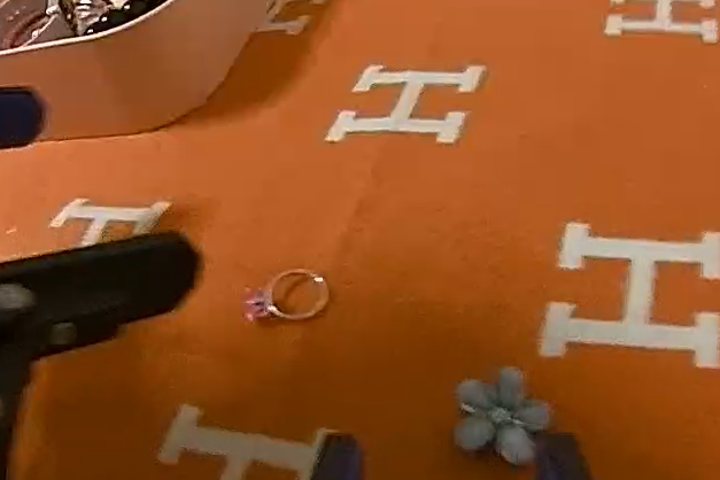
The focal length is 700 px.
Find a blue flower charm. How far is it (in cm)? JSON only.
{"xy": [498, 411], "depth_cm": 15.7}
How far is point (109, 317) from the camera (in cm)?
12.4
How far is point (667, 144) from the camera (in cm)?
21.6
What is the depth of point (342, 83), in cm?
25.6
